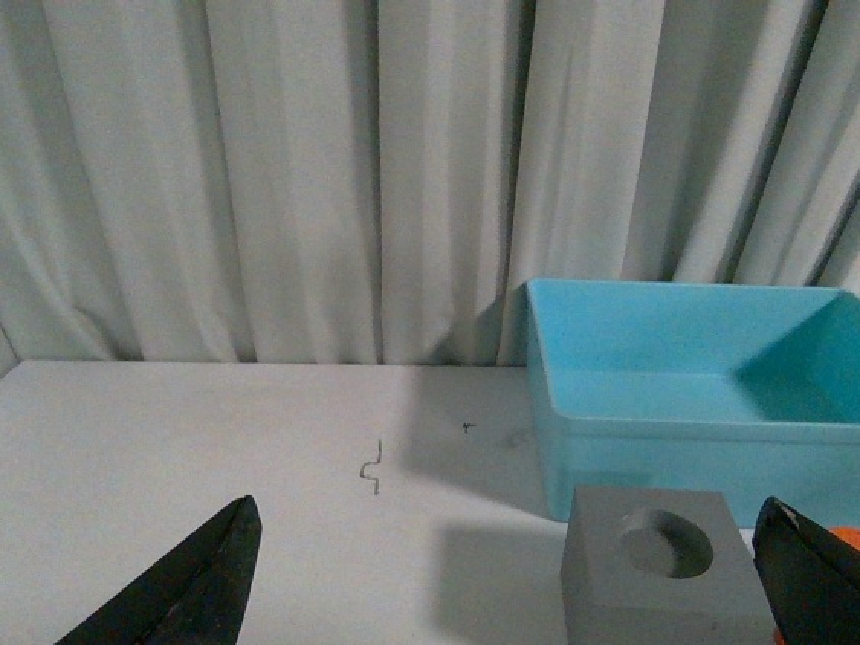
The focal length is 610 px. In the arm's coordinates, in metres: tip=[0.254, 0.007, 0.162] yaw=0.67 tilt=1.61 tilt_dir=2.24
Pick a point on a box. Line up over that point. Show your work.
Box: pixel (669, 619)
Where the gripper would land: below the image
Error right in the image ~ 0.111 m
Error up in the image ~ 0.129 m
Image right, in the arm's axes = (cos(yaw), sin(yaw)) = (cos(0.67), sin(0.67)) = (0.784, 0.621)
Image up, in the arm's axes = (-sin(yaw), cos(yaw)) = (-0.621, 0.784)
Move = error right * image right + error up * image up = 0.111 * (0.784, 0.621) + 0.129 * (-0.621, 0.784) = (0.007, 0.170) m
Goal = tip + move = (0.254, 0.007) + (0.007, 0.170) = (0.261, 0.177) m
Length of the move = sqrt(0.007**2 + 0.170**2) = 0.170 m
Already lined up (within 0.02 m)? 0.170 >= 0.02, so no
